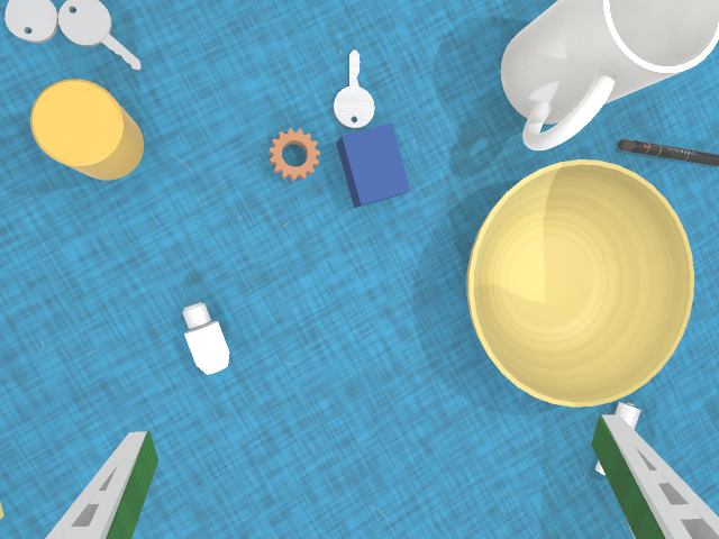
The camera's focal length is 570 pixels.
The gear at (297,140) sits 0.342 m from the camera.
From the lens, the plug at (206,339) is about 0.327 m away.
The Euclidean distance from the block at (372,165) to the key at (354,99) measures 0.048 m.
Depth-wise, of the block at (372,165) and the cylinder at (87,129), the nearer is the cylinder.
